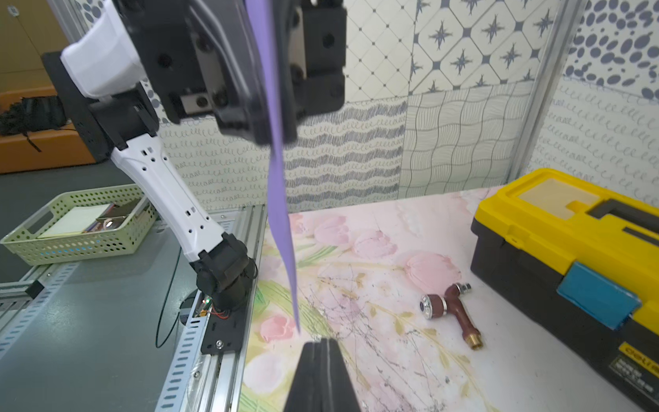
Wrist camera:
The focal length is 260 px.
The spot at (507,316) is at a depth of 48.3 centimetres.
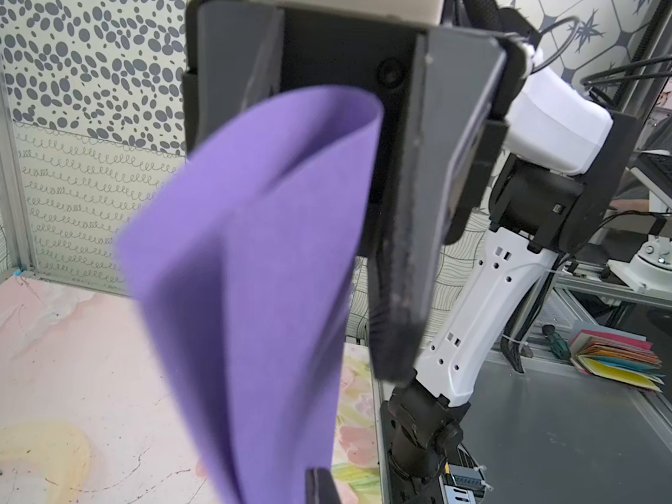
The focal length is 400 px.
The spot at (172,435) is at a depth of 52.1 centimetres.
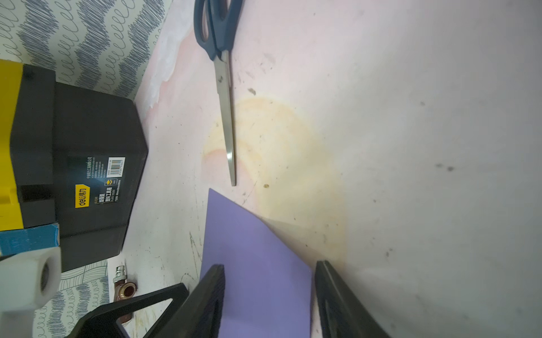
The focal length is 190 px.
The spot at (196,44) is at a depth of 19.8 centimetres.
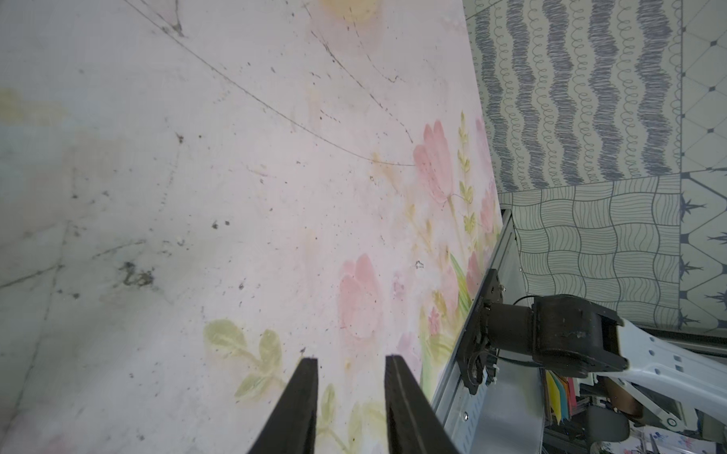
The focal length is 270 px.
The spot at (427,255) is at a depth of 32.5 centimetres.
